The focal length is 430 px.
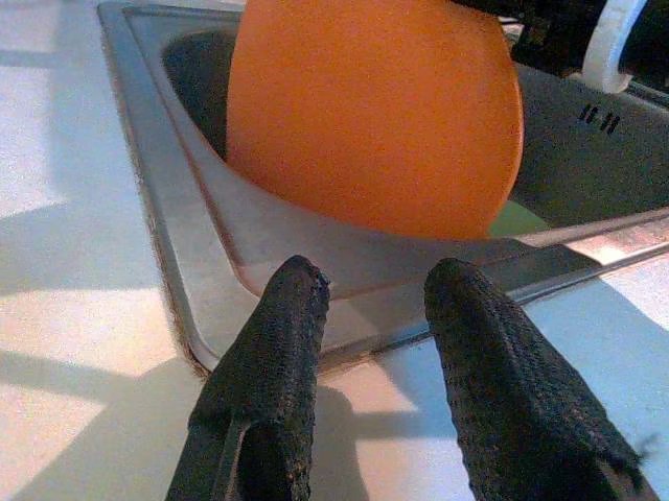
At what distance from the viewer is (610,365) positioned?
0.150 metres

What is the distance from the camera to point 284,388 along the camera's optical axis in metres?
0.063

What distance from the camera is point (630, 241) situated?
204 millimetres

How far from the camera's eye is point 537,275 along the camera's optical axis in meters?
0.171

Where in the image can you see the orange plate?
(371, 116)

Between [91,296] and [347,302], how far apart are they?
0.267 feet

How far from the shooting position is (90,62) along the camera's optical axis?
291 millimetres

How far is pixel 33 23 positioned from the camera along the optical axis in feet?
1.095

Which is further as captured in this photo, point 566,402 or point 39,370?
point 39,370

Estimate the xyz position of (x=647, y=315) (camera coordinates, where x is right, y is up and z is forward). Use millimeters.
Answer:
(131, -24, 176)

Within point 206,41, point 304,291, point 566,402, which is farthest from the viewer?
point 206,41

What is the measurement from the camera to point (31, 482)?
94mm

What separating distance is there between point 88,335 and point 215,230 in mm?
54

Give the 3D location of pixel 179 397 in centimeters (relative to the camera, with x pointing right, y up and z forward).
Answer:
(-4.1, -3.7, 11.1)

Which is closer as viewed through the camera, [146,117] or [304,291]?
[304,291]

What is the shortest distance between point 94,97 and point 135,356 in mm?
199

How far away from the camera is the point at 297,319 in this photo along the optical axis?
0.077 m

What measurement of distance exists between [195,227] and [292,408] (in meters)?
0.112
